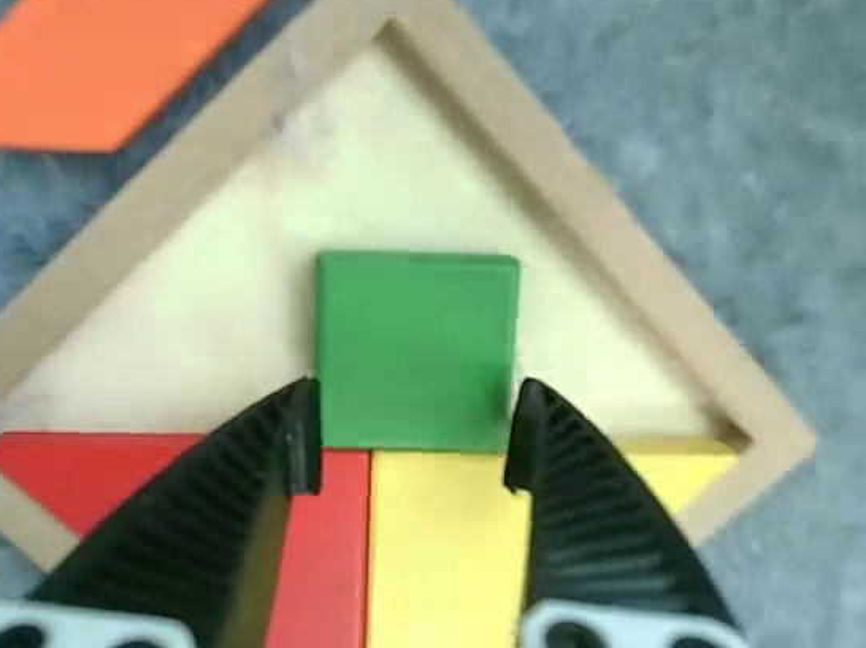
The green square — how wide is it in reality? I need it in cm.
around 3.5 cm
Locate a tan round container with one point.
no tan round container in view
Give a pixel on a red triangle, and its distance along the optical axis in cm.
[89, 468], 12.7 cm
Locate the square wooden tray with one point.
[573, 189]
